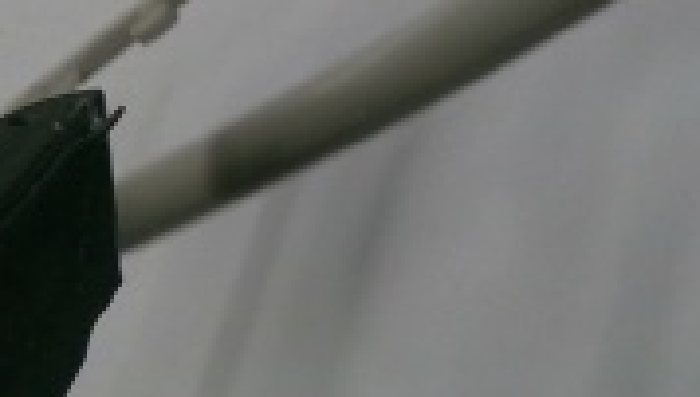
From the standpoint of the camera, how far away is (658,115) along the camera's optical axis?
0.659 ft

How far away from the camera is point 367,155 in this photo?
236 mm

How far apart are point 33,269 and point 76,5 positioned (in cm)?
25.7

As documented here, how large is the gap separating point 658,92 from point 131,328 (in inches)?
6.45

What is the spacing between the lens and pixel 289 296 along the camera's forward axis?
237mm

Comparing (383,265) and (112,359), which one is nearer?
(383,265)

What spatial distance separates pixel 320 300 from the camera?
232mm

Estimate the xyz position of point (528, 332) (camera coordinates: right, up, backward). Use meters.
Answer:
(0.041, -0.030, -0.203)

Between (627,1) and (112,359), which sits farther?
(112,359)

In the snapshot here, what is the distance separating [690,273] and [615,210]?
0.021 m

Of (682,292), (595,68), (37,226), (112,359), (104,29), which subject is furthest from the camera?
(104,29)

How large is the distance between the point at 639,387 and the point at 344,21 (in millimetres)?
129

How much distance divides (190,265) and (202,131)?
0.042m

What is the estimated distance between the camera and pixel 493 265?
0.212 m

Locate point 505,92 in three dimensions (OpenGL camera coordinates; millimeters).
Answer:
(40, 28, -221)

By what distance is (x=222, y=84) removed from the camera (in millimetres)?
269

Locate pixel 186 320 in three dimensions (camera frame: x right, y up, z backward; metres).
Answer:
(-0.047, -0.034, -0.252)

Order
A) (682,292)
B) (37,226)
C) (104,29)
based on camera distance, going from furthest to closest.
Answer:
1. (104,29)
2. (682,292)
3. (37,226)

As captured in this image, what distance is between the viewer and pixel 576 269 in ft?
0.661

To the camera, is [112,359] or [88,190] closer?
[88,190]

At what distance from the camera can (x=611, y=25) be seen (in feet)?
0.694

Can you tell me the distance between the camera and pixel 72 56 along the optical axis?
0.289m

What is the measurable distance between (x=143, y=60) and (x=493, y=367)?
6.25 inches
